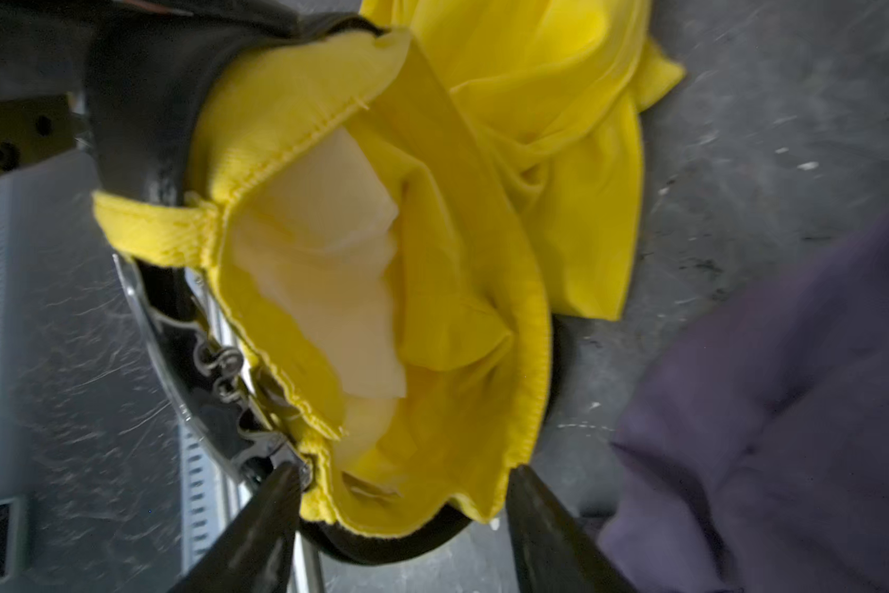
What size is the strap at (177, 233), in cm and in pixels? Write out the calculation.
True size ≈ 2.9 cm
Edge pixels: (100, 226), (220, 237)
Size in the image = √((220 - 100)² + (237 - 226)²) = 121 px
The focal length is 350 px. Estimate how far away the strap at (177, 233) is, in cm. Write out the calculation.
Depth = focal length · true size / size in the image = 350 · 2.9 / 121 = 8.4 cm
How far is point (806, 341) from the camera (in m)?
0.199
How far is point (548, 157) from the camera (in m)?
0.248
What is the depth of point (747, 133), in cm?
23.8
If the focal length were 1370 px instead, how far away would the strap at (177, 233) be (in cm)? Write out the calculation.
Depth = focal length · true size / size in the image = 1370 · 2.9 / 121 = 32.8 cm
